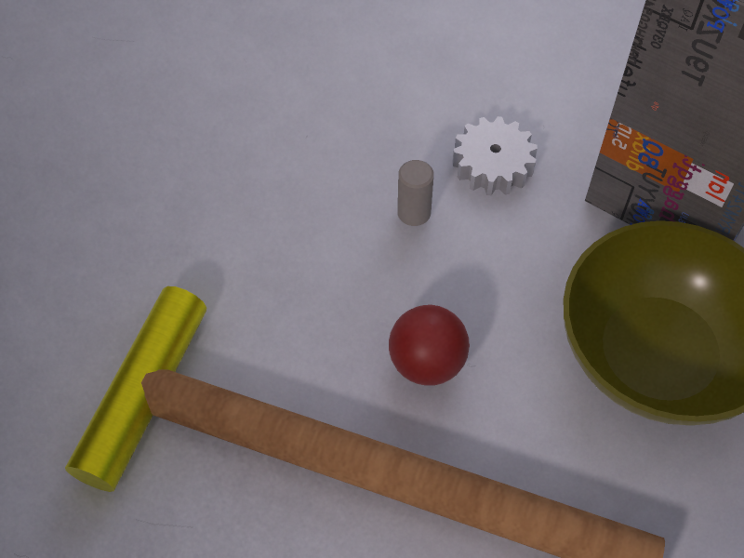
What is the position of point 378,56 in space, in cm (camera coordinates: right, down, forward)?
(0.4, -14.9, 65.7)

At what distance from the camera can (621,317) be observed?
0.55 meters

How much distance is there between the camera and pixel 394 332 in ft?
1.68

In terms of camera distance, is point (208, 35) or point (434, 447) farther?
point (208, 35)

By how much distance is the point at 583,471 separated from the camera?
1.662ft

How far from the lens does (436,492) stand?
1.564 ft

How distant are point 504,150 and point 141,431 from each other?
269 mm

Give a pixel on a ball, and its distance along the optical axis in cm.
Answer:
(429,345), 50.0 cm

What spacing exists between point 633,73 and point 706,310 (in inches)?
5.62

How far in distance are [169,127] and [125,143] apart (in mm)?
30

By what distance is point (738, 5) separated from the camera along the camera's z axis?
16.88 inches

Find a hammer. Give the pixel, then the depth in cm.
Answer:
[320,448], 48.8 cm

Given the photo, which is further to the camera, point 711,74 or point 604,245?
point 604,245

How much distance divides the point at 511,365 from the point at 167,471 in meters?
0.19

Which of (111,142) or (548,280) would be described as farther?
(111,142)

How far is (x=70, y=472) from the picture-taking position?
0.50 meters

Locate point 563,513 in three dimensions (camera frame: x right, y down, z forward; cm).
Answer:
(9.1, 11.2, 47.0)

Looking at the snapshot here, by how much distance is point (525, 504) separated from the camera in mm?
472

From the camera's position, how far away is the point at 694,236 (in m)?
0.54
